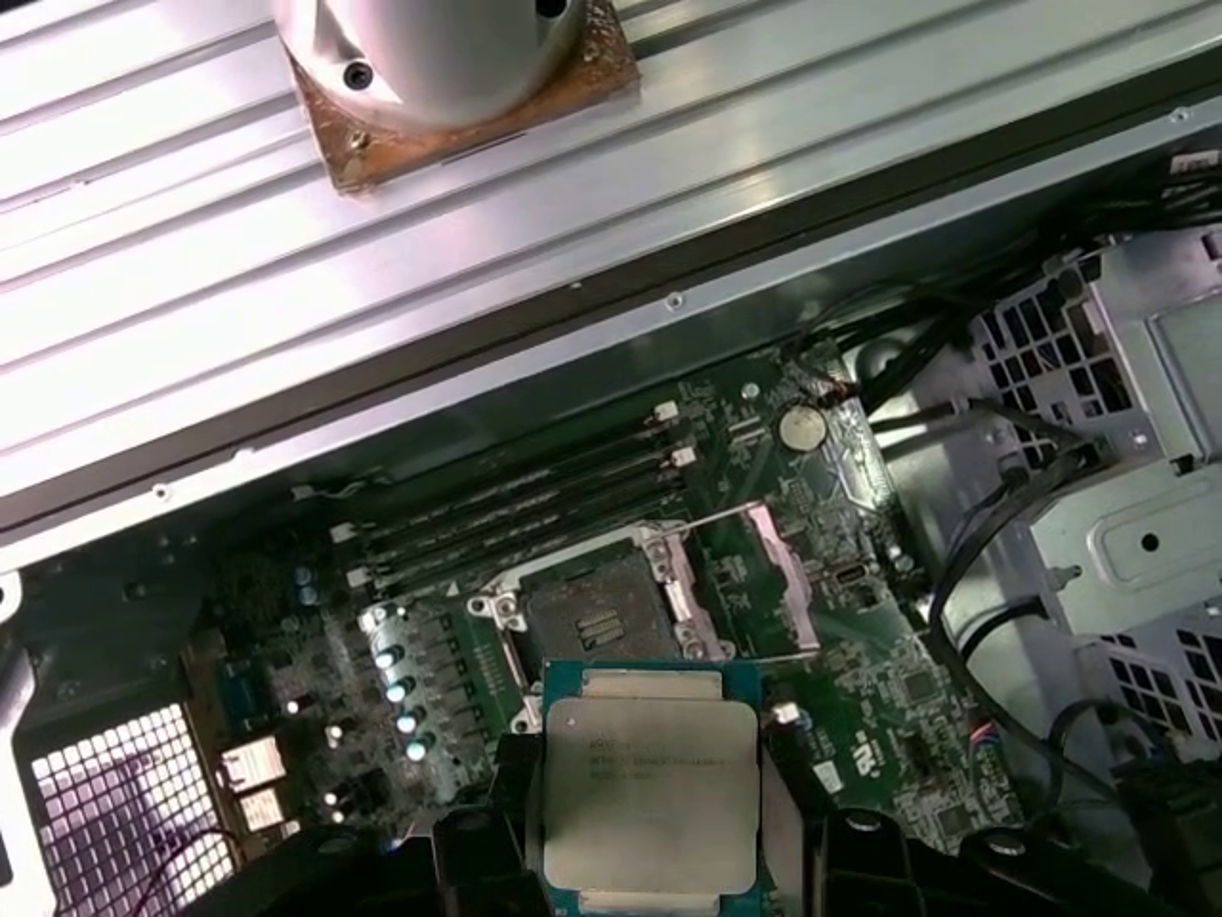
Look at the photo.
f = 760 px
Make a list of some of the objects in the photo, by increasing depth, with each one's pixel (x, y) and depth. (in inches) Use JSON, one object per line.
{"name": "green computer motherboard", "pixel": [747, 505], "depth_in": 11.1}
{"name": "black cable", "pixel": [1062, 436], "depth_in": 11.8}
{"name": "black cable", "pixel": [1062, 725], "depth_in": 12.1}
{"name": "round metal device", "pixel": [388, 63], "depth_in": 12.7}
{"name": "round metal device", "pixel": [802, 428], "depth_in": 13.1}
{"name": "black cable", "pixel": [984, 631], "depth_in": 13.1}

